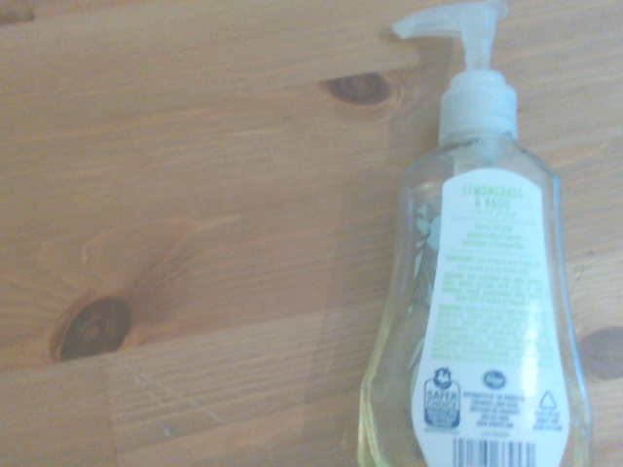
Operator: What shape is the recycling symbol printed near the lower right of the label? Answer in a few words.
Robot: A triangle
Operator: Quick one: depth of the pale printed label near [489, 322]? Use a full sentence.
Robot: The estimated depth of the pale printed label near [489, 322] from the camera is 17.6 cm.
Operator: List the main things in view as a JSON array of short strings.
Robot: ["pump bottle", "wooden surface"]
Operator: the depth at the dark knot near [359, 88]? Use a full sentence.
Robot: The distance from the camera to the dark knot near [359, 88] is 24.2 cm.
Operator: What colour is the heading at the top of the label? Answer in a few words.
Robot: Light green
